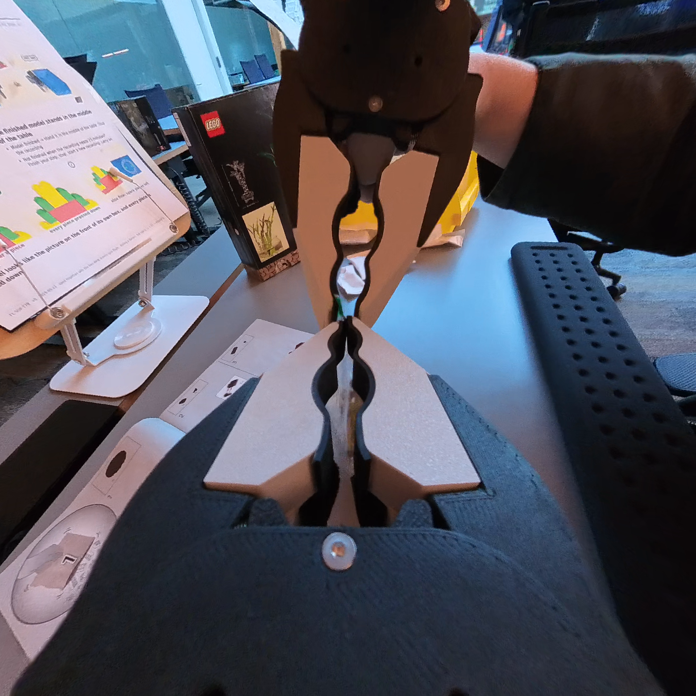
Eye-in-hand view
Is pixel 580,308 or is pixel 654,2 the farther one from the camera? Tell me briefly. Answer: Pixel 654,2 is more distant.
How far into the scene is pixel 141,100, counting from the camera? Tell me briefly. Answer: 1702 millimeters or so.
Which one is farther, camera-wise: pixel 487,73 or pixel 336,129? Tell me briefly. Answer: Pixel 487,73 lies farther out.
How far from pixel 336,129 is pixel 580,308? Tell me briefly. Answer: That's roughly 376 millimeters.
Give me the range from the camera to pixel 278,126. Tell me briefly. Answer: The depth is 135 millimeters.
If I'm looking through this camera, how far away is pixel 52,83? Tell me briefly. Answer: Roughly 342 millimeters.
